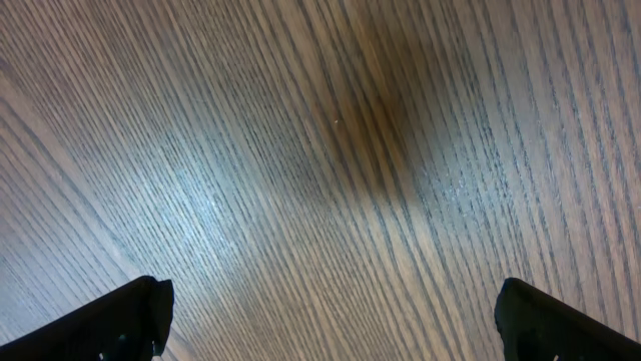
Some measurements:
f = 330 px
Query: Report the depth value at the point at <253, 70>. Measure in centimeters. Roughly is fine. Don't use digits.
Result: Fifteen centimetres.
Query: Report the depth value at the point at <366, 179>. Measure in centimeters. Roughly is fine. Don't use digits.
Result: Sixteen centimetres.
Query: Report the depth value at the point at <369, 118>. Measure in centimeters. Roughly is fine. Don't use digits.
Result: Fifteen centimetres.
